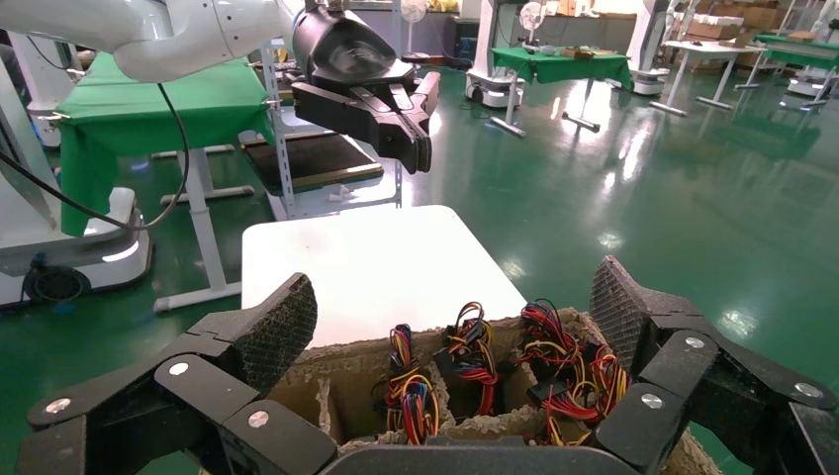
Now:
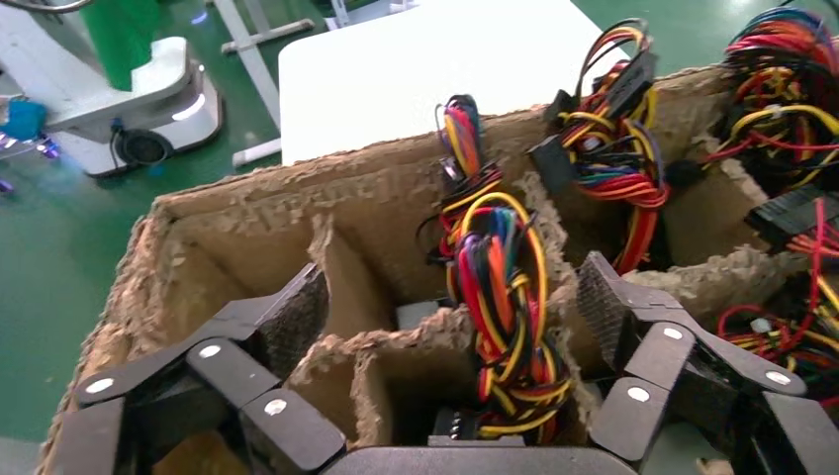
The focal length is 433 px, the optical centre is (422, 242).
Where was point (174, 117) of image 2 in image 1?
[104, 258]
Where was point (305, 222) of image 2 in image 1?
[311, 381]
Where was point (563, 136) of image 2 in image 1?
[449, 347]
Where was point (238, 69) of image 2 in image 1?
[176, 221]
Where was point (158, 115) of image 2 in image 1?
[86, 255]
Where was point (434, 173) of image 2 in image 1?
[385, 359]
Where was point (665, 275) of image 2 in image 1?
[492, 418]
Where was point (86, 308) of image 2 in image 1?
out of view
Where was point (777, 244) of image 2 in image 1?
[537, 404]
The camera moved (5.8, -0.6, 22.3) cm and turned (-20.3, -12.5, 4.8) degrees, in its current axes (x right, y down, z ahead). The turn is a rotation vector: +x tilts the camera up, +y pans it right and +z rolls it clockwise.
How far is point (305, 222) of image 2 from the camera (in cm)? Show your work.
Match in image 1: (311, 381)
Lens distortion: small
Without the rotation = (311, 381) rotated by (20.3, 12.5, -4.8) degrees = (416, 225)
Shift in x = 416 − 305 = 111 px
Pixels from centre = 416 − 422 = -6 px
Depth = (focal length × move right − pixels from centre × move ahead) ÷ shift = (433 × 5.8 − (-6) × 22.3) ÷ 111 = (2511.4 − (-133.8)) ÷ 111 = 2645.2 ÷ 111 = 23.8 cm
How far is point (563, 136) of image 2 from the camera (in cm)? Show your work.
Match in image 1: (449, 347)
Lens distortion: small
Without the rotation = (449, 347) rotated by (20.3, 12.5, -4.8) degrees = (548, 185)
Shift in y = 185 − 136 = 49 px
Pixels from centre = 185 − 242 = -57 px
Depth = (focal length × move down − pixels from centre × move ahead) ÷ shift = (433 × (-0.6) − (-57) × 22.3) ÷ 49 = (-259.8 − (-1271.1)) ÷ 49 = 1011.3 ÷ 49 = 20.6 cm
